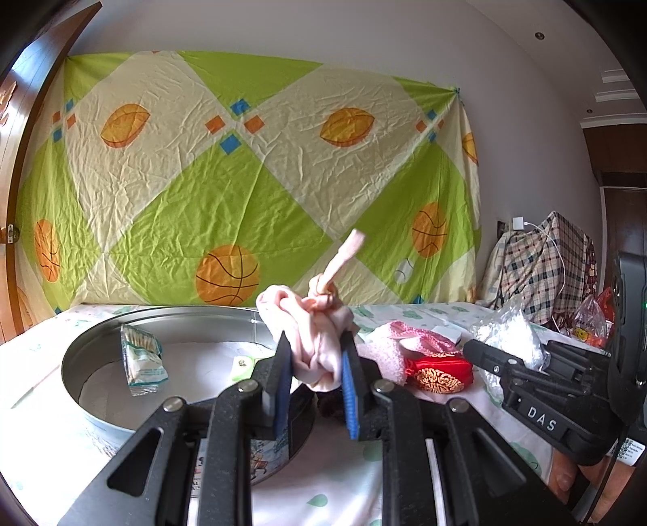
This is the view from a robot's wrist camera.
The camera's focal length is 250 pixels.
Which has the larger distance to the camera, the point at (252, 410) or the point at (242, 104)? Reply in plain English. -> I'd go with the point at (242, 104).
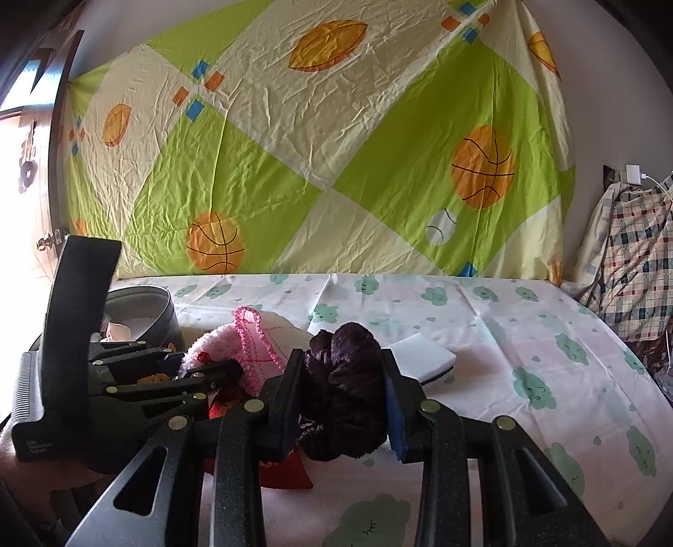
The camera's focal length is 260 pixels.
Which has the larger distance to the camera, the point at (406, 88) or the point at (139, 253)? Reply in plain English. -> I'd go with the point at (139, 253).
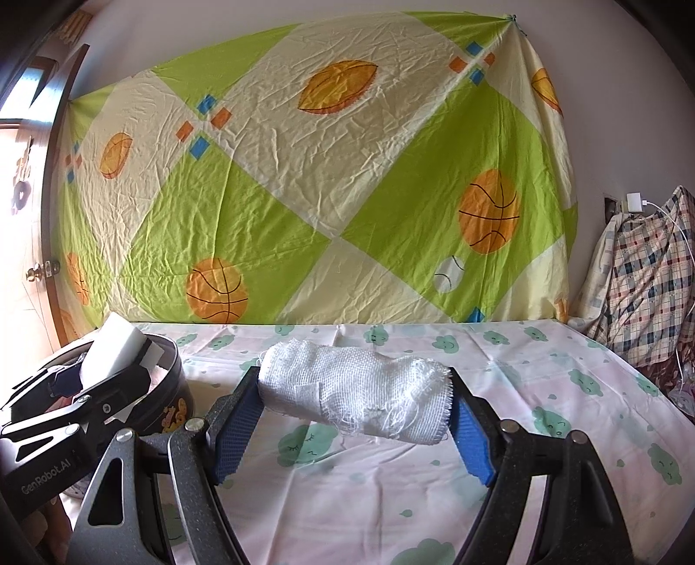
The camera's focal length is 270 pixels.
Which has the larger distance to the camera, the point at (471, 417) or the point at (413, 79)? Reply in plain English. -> I'd go with the point at (413, 79).
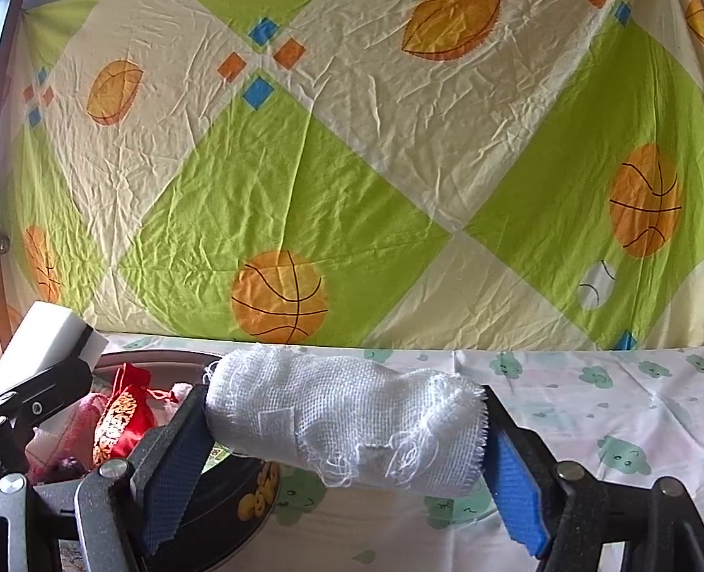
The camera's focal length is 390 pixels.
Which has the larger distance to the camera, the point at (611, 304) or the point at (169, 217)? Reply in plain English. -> I'd go with the point at (169, 217).
